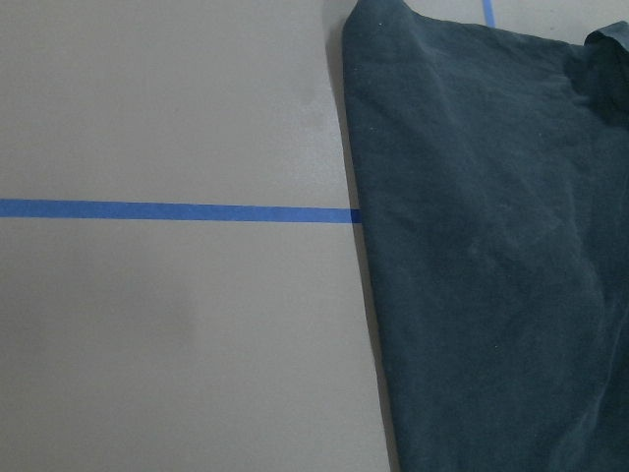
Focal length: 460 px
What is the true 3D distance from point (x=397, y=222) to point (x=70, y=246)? about 197 mm
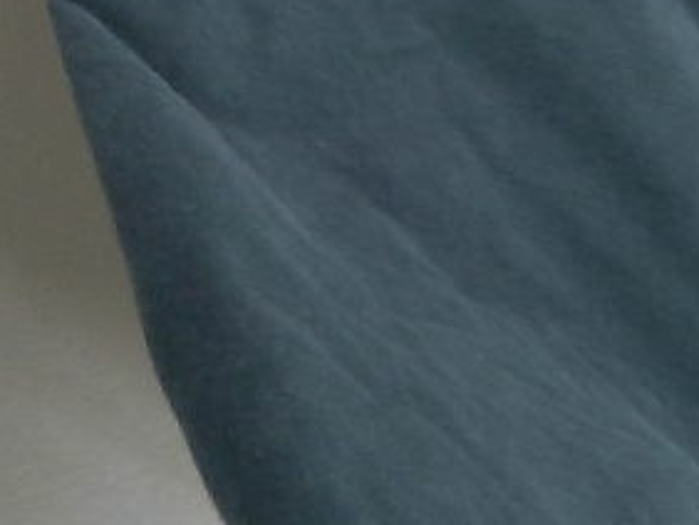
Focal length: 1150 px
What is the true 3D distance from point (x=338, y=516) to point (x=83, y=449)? about 95 mm
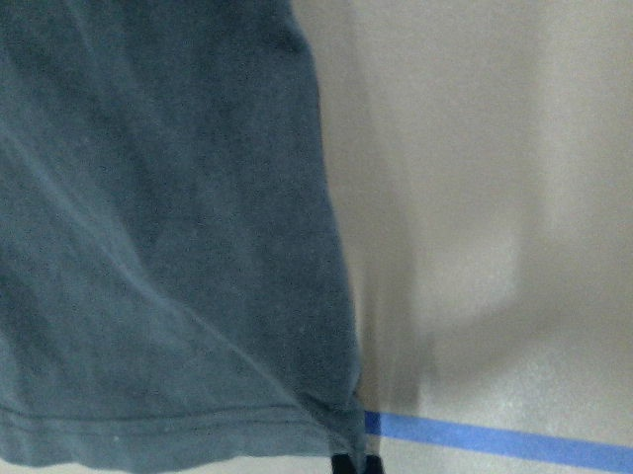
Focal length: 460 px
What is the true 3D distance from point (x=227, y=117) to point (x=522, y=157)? about 76 mm
